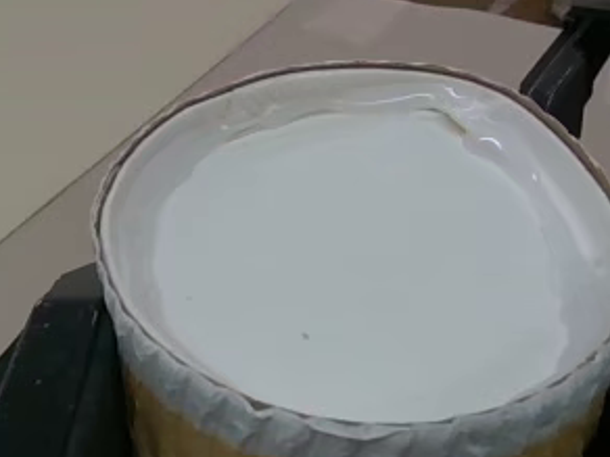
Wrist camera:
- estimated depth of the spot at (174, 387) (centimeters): 7.0
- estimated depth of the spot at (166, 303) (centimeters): 7.6
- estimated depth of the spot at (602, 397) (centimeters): 8.0
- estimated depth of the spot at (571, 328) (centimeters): 7.6
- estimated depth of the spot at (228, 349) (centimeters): 7.1
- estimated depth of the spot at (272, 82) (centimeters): 10.4
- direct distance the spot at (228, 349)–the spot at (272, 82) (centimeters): 4.3
